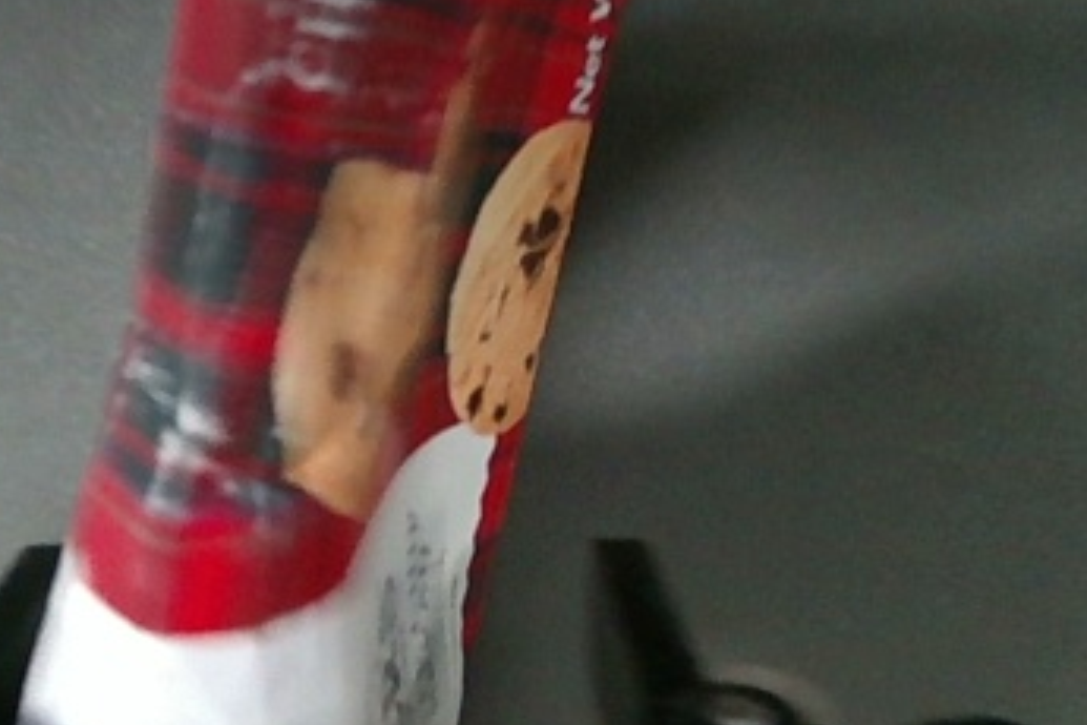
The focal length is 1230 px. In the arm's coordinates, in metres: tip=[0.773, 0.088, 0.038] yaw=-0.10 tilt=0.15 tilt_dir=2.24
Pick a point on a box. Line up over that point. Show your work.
Box: at (411, 11)
Going straight down, the gripper lands at: (324, 571)
Error right in the image ≈ 0.019 m
Error up in the image ≈ 0.069 m
Image right, in the arm's axes = (cos(yaw), sin(yaw)) = (cos(-0.10), sin(-0.10)) = (0.995, -0.100)
Image up, in the arm's axes = (-sin(yaw), cos(yaw)) = (0.100, 0.995)
Move = error right × image right + error up × image up = 0.019 × (0.995, -0.100) + 0.069 × (0.100, 0.995) = (0.026, 0.067) m
New position = tip + move = (0.773, 0.088) + (0.026, 0.067) = (0.799, 0.155) m
Distance to move = √(0.026² + 0.067²) = 0.072 m
Lined up before the move (within 0.02 m)? 0.072 ≥ 0.02, so no
